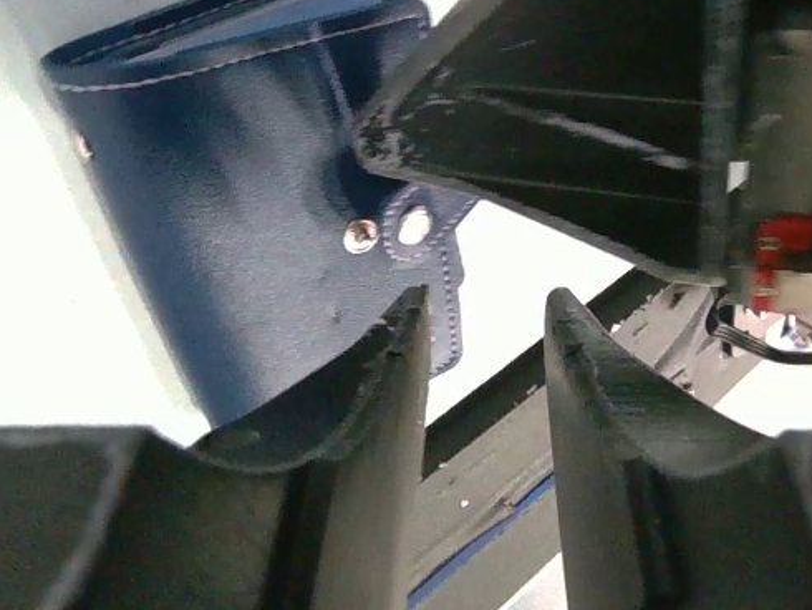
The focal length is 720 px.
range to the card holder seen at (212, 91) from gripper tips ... 68 mm.
